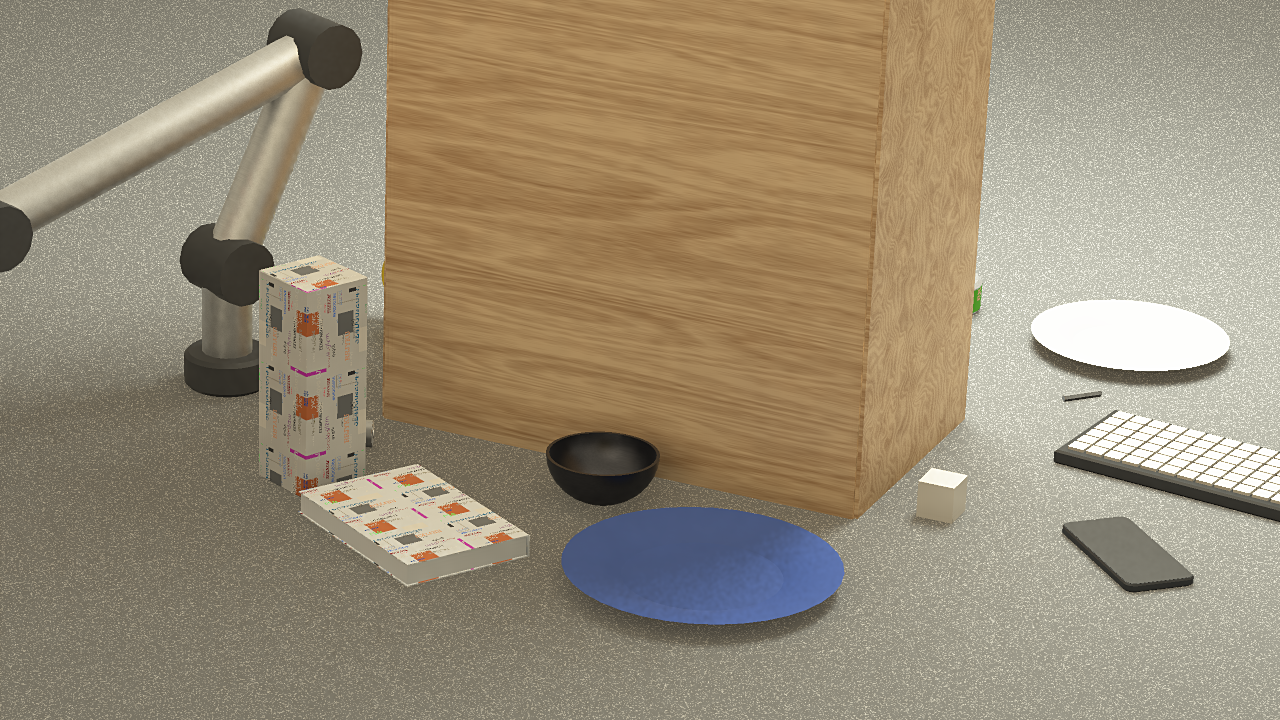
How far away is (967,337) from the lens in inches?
146.91

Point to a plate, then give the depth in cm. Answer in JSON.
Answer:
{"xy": [1130, 335], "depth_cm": 399.2}

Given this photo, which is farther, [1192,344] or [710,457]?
[1192,344]

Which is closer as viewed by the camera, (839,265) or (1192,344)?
(839,265)

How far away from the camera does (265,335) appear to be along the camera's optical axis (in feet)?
11.545

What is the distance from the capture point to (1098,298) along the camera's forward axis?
13.464ft

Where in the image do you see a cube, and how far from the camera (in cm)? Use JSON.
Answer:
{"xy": [941, 495], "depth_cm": 352.8}

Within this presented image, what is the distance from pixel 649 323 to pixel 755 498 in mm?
190

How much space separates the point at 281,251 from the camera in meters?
4.147

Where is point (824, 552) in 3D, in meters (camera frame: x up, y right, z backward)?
(-0.171, 0.164, -3.427)

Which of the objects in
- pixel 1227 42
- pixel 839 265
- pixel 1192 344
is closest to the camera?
pixel 839 265

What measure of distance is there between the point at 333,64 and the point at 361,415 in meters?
0.376

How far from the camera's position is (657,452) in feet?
11.661

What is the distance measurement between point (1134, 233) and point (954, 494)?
865 mm

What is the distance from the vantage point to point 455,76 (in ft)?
11.690

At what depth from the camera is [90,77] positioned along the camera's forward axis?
15.421 feet

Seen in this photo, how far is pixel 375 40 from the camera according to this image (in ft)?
16.040

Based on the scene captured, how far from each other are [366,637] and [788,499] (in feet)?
1.579

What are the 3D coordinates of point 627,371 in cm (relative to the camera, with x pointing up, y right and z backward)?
(-1.1, -1.2, -358.5)
